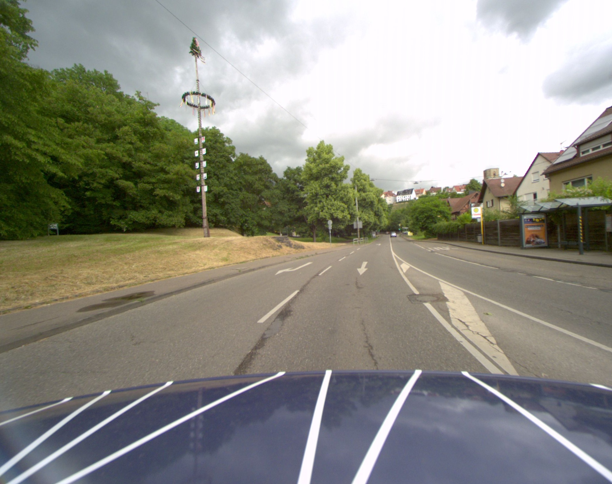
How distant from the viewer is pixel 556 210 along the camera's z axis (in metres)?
12.4

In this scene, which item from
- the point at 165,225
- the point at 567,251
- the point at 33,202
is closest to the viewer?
the point at 567,251

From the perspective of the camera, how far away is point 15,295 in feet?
24.5

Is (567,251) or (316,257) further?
(316,257)

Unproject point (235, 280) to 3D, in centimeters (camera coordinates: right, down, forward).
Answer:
(-269, 149, 1080)

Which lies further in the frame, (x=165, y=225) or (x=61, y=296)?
(x=165, y=225)

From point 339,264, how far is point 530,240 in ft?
39.7

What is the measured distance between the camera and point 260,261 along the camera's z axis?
17694 millimetres

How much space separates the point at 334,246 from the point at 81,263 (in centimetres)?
2382

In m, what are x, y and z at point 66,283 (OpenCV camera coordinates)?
(-7.11, 1.24, 8.68)

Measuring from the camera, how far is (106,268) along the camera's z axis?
11172mm

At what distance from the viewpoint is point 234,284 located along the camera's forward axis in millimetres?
9931

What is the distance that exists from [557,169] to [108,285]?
33399mm

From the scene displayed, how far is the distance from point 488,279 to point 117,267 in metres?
14.1

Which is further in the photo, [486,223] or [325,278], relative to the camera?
[486,223]

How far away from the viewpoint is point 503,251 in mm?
16010

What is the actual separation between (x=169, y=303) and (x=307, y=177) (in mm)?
34417

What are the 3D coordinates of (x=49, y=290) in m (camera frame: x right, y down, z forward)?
(-6.88, 1.30, 7.90)

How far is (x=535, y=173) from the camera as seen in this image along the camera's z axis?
33.0m

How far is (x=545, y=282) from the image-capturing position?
25.2 feet

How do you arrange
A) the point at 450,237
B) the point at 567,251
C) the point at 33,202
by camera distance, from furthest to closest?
the point at 450,237, the point at 33,202, the point at 567,251

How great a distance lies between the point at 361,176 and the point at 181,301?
169 feet

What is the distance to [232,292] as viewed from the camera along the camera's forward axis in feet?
27.6
